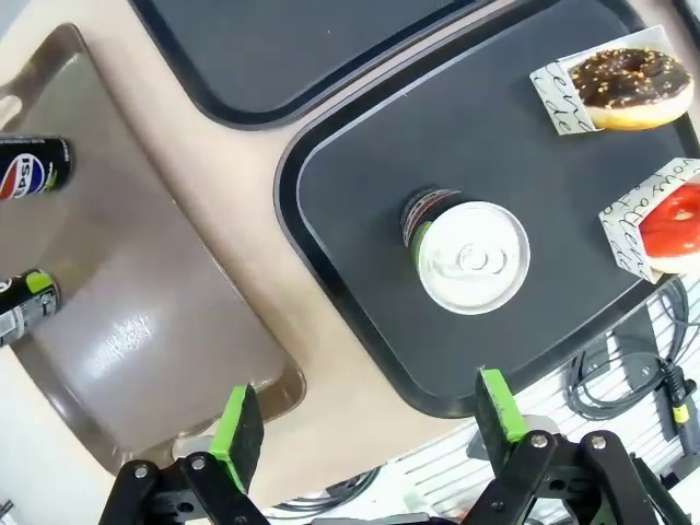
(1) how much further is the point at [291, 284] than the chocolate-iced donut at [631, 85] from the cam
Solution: Roughly 12.8 centimetres
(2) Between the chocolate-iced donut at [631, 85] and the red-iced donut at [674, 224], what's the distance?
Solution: Roughly 10.5 centimetres
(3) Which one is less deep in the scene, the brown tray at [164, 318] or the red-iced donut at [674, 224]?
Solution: The red-iced donut
